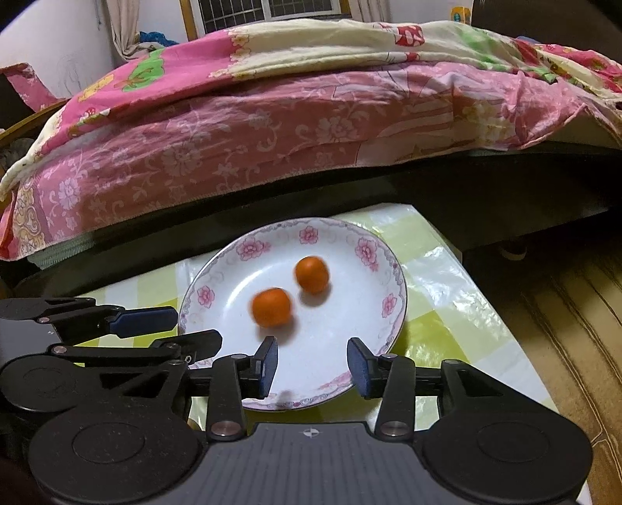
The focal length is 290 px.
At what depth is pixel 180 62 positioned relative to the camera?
27.8 cm

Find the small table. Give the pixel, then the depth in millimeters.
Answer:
[448, 310], 212 millimeters

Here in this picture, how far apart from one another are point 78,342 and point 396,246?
275 mm

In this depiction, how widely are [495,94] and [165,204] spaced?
42.4 centimetres

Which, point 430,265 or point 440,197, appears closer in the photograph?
point 430,265

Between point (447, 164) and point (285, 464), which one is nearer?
point (285, 464)

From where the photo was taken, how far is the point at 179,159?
0.259 m

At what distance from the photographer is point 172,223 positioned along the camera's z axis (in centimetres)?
30.0

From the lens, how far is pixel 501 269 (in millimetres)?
594

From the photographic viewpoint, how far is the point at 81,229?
10.73 inches

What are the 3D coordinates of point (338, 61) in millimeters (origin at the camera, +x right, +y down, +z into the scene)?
(28, -236, 256)

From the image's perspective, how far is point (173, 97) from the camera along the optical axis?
0.810ft

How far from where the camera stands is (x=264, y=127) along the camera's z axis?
0.849 ft

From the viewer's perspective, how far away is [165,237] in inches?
11.72

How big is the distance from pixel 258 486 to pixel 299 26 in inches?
16.52

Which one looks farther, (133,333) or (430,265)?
(430,265)

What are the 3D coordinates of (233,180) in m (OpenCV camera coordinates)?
(-0.085, -0.100, 0.289)

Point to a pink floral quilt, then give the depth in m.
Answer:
(271, 127), 0.261 m

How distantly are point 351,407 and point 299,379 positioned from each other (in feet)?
0.137
